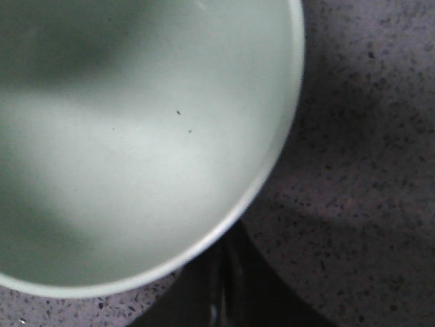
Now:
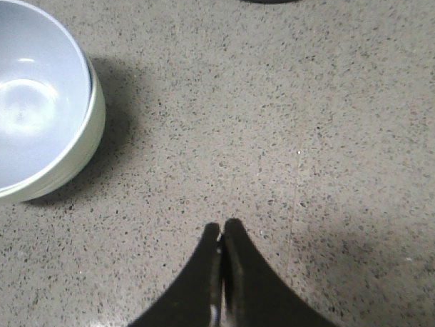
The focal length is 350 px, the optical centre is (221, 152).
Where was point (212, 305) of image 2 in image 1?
on the gripper
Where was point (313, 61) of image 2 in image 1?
out of view
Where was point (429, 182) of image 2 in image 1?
out of view
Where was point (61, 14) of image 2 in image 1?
out of view
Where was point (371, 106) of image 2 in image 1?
out of view
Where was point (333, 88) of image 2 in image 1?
out of view
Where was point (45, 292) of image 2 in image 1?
out of view
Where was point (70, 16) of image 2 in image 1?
out of view
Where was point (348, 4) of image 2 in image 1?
out of view
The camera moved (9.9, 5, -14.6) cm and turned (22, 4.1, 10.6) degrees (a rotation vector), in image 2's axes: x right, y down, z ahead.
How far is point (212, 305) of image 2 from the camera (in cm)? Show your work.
Match in image 1: it moves with the camera, so can't triangulate
Depth ≈ 6.8 cm
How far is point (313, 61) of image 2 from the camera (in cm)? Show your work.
Match in image 1: out of view, so can't triangulate
Depth ≈ 28.9 cm
